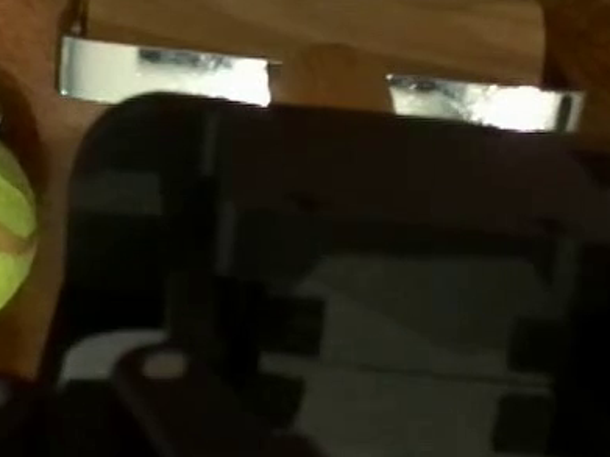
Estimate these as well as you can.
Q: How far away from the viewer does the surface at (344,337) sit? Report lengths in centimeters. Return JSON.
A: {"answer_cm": 15}
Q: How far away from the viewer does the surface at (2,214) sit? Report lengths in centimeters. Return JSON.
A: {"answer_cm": 29}
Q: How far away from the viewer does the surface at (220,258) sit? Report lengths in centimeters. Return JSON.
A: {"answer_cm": 15}
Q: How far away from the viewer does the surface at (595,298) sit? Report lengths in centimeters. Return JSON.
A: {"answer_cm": 15}
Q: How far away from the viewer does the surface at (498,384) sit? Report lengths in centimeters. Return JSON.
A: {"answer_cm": 15}
